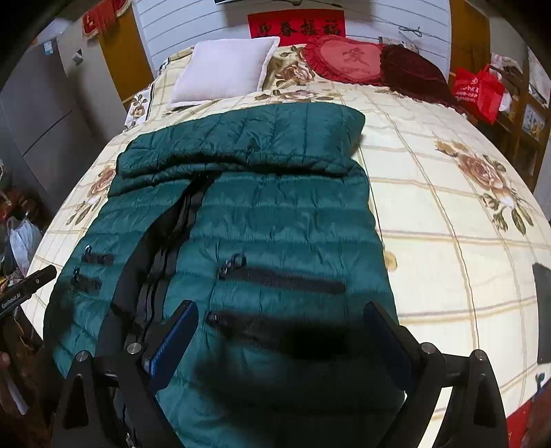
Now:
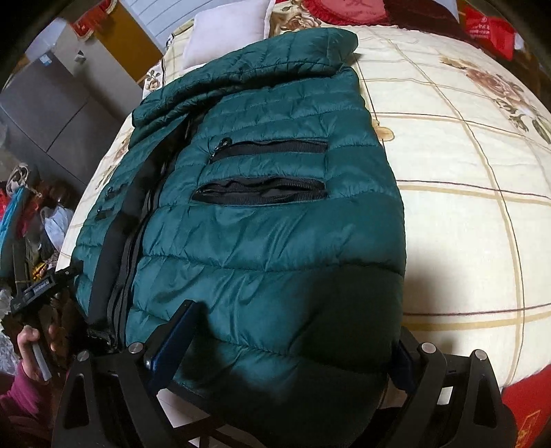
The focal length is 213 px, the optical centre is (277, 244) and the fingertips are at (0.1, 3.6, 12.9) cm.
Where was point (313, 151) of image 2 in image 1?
[333, 293]
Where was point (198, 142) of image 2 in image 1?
[201, 242]
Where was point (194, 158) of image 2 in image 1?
[200, 267]
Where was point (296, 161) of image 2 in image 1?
[319, 308]
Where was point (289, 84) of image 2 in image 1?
[298, 179]
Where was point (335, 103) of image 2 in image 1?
[352, 230]
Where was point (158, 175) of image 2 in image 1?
[153, 266]
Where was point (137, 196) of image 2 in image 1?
[132, 289]
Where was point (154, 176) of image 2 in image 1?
[148, 267]
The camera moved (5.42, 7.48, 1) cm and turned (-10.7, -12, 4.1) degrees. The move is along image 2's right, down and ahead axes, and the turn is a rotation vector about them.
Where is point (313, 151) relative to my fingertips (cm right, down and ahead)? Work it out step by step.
Match in image 1: (333, 293)
Lens distortion: too large to triangulate
Depth by eye ≈ 14.5 cm
Right of the camera ≈ 2.7 cm
Down from the camera ≈ -6.9 cm
Offset = (right, down, depth) - fingertips = (2.7, -6.9, 14.5) - (0.1, 3.6, 12.9) = (2.6, -10.5, 1.6) cm
Would the fingertips close on that exact spot? no
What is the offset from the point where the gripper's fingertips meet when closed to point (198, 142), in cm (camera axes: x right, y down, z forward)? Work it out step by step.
Match in image 1: (201, 242)
Lens distortion: too large to triangulate
Depth by eye ≈ 20.5 cm
Right of the camera ≈ -8.8 cm
Down from the camera ≈ -11.4 cm
Offset = (right, down, depth) - fingertips = (-8.8, -11.4, 20.5) - (0.1, 3.6, 12.9) = (-8.9, -15.0, 7.6) cm
Would the fingertips close on that exact spot? no
